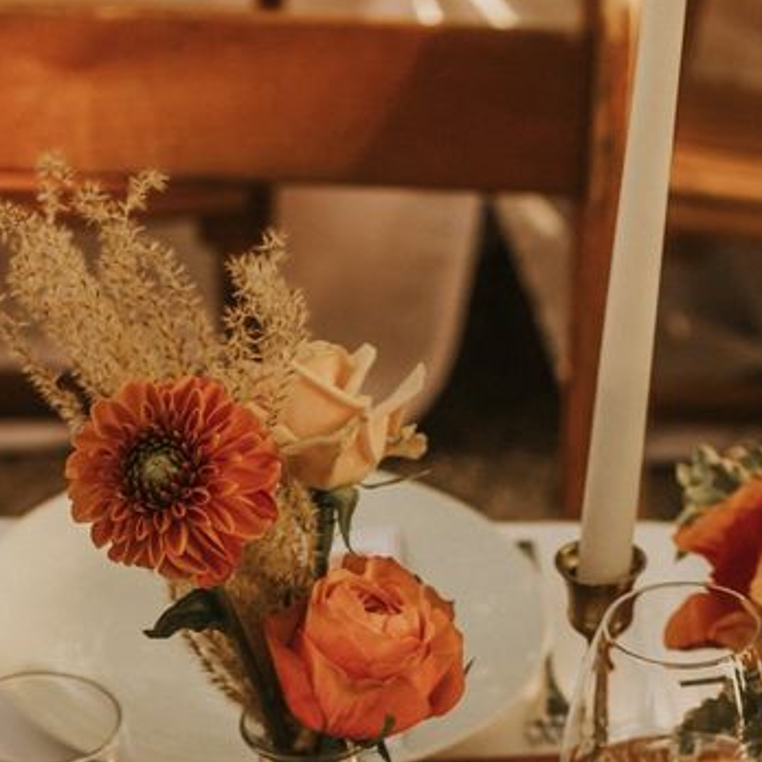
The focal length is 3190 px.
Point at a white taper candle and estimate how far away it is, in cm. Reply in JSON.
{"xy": [637, 247], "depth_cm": 121.8}
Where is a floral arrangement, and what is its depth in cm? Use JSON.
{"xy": [220, 457], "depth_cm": 110.5}
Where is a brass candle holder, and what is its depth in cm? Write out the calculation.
Pixel: (594, 594)
Endpoints: (578, 541), (589, 642)
Size in pixels = √((589 - 578)² + (642 - 541)²) = 102 px
Real size ≈ 4.0 cm
Distance = focal length × real size / size in pixels = 3190 × 4.0 / 102 = 125.1 cm
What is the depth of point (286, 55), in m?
1.76
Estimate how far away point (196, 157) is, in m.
1.77
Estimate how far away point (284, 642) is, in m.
1.14
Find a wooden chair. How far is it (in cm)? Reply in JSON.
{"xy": [253, 135], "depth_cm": 177.0}
